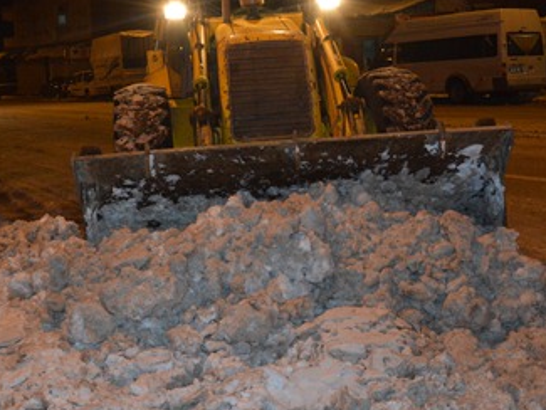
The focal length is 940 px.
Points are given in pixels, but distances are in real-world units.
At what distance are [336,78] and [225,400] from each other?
4.51 m

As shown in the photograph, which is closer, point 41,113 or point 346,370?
point 346,370

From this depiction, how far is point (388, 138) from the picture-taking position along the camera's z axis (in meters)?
7.26

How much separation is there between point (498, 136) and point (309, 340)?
3123 millimetres

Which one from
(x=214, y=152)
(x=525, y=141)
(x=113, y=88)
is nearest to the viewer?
(x=214, y=152)

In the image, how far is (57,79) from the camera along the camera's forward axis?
5850 centimetres

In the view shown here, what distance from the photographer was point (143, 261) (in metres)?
5.91

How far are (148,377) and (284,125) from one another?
3813 mm

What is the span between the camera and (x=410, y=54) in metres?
31.1

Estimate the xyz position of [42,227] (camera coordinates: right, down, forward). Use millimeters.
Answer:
(-1833, 181, 7389)

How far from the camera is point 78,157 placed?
727 centimetres

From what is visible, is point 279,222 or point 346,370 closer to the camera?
point 346,370

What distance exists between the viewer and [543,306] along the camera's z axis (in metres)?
5.67

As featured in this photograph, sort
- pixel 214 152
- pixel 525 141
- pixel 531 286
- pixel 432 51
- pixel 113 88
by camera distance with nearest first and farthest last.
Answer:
pixel 531 286
pixel 214 152
pixel 525 141
pixel 432 51
pixel 113 88

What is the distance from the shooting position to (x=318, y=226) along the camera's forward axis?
611 cm

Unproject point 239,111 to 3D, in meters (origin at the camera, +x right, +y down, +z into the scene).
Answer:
(-0.30, -0.83, 8.28)

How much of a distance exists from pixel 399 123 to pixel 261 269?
2944mm

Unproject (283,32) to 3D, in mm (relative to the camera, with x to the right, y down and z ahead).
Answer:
(91, -1566, 8463)

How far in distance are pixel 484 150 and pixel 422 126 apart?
98 centimetres

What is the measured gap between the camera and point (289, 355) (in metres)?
5.07

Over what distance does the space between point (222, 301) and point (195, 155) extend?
1945 mm

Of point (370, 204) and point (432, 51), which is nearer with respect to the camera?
point (370, 204)

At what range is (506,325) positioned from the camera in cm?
555
